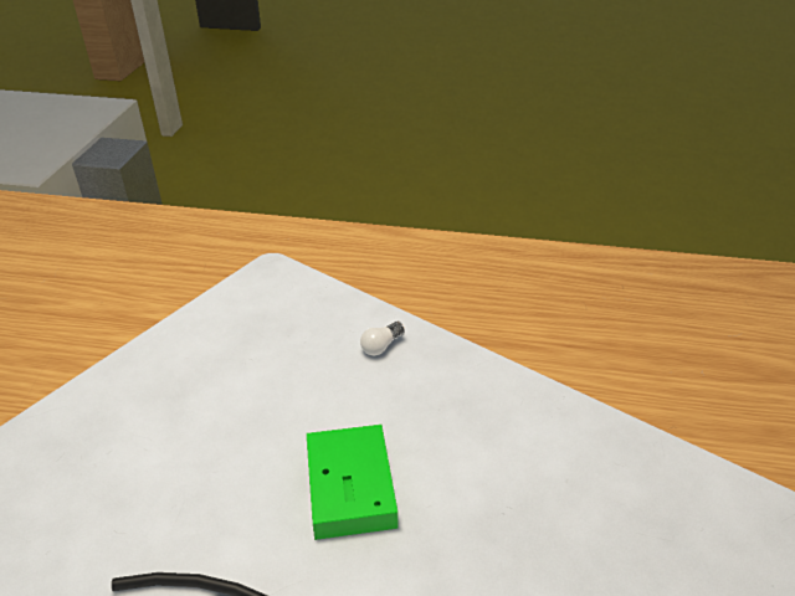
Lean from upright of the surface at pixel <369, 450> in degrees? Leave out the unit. 90
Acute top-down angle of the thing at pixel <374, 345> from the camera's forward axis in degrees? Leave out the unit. 51
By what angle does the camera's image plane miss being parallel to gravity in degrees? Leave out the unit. 39
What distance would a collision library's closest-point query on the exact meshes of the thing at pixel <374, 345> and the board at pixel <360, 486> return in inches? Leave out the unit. 2.9
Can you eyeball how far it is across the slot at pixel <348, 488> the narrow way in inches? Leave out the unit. 0.2
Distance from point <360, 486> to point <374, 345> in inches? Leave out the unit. 4.7
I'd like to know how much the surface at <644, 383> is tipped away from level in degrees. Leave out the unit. 0
